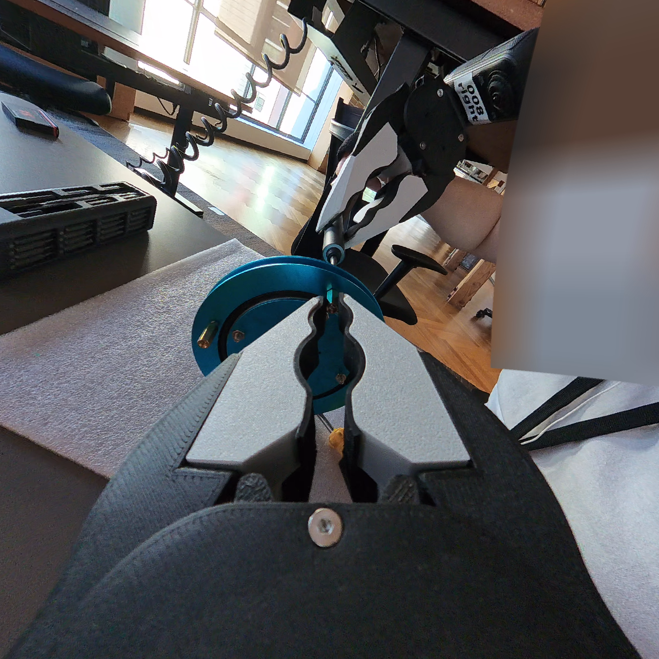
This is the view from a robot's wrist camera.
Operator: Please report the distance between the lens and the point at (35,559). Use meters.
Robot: Roughly 0.117 meters.
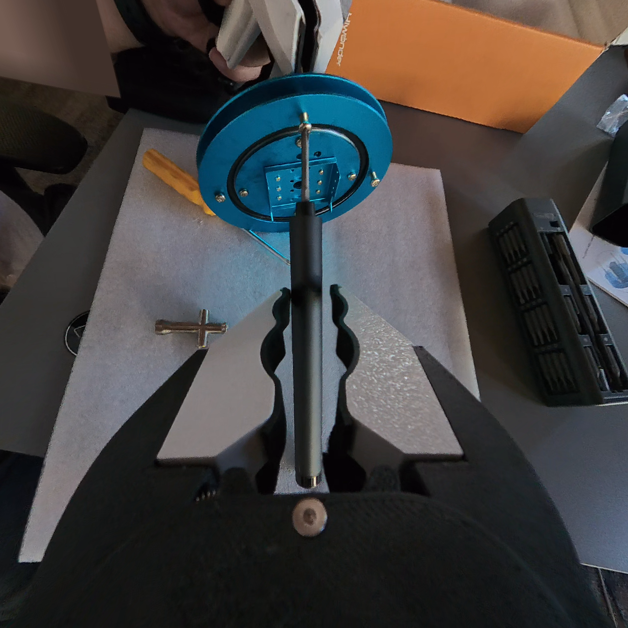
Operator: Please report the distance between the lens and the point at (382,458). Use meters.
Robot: Roughly 0.066 meters.
